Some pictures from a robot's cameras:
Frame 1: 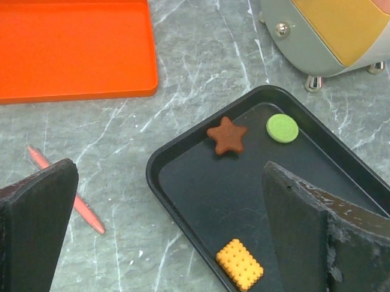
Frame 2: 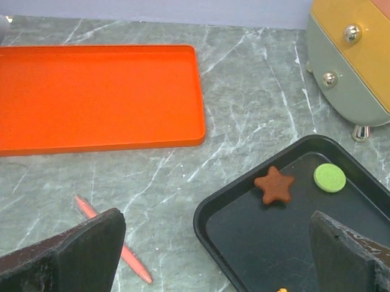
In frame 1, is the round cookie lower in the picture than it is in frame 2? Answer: No.
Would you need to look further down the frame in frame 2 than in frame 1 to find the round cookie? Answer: Yes.
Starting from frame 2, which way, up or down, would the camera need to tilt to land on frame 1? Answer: Down.
